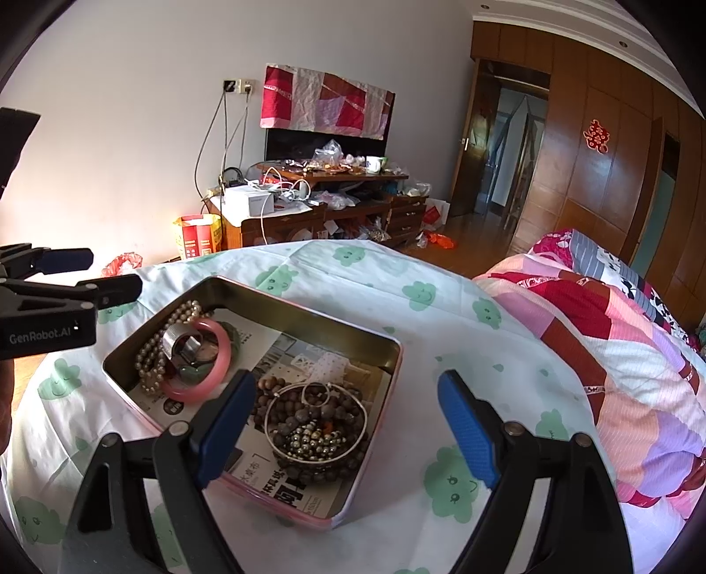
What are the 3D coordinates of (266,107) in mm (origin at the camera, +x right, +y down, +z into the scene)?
(-375, -928, 1016)

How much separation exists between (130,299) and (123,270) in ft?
3.950

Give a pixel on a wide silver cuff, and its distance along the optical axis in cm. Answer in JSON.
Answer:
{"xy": [183, 345], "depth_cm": 19.1}

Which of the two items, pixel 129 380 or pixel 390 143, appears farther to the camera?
pixel 390 143

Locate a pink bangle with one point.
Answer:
[221,369]

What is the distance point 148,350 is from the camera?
0.179 metres

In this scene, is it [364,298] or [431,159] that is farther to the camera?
[431,159]

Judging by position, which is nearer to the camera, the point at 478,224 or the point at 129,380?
the point at 129,380

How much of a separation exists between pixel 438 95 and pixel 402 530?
9.099 ft

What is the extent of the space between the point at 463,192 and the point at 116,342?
3488 millimetres

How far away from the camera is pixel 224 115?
3.386 feet

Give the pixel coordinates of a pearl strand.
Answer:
(152, 353)

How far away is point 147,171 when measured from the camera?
3.081 feet

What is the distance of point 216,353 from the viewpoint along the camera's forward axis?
0.681 feet

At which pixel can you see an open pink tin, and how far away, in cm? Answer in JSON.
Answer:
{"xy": [308, 315], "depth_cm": 22.7}

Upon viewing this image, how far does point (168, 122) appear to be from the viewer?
0.872m

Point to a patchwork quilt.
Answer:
(596, 336)

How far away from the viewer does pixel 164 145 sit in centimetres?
92.6

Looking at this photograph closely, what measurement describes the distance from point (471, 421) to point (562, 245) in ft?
4.038

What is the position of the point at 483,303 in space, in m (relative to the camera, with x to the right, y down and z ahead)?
(0.190, 0.003, 0.335)

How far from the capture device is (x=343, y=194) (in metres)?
1.484

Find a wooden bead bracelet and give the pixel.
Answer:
(272,393)

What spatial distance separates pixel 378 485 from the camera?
0.151m
